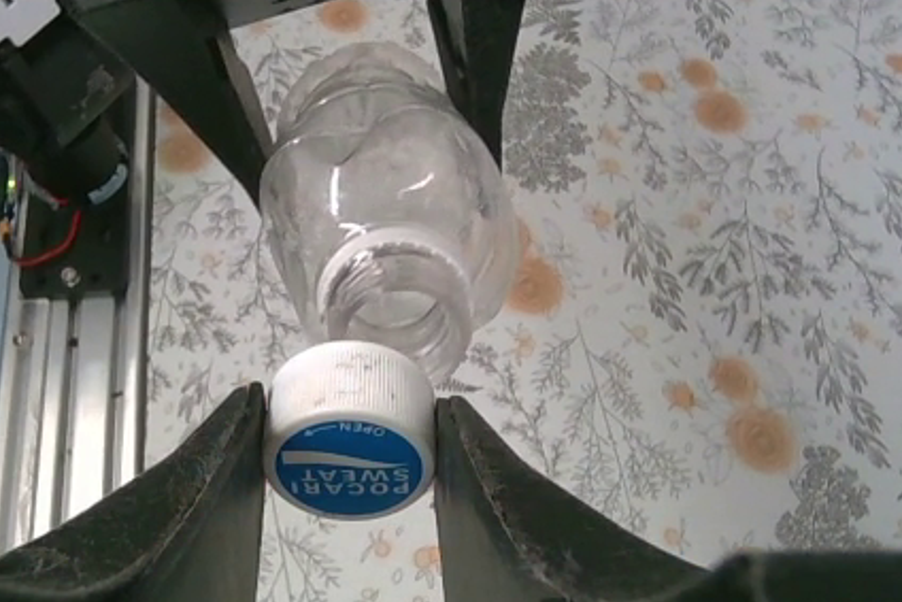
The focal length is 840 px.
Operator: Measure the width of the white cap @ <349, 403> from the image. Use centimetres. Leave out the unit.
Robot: 2.6
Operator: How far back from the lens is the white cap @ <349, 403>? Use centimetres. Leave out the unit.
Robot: 13.1
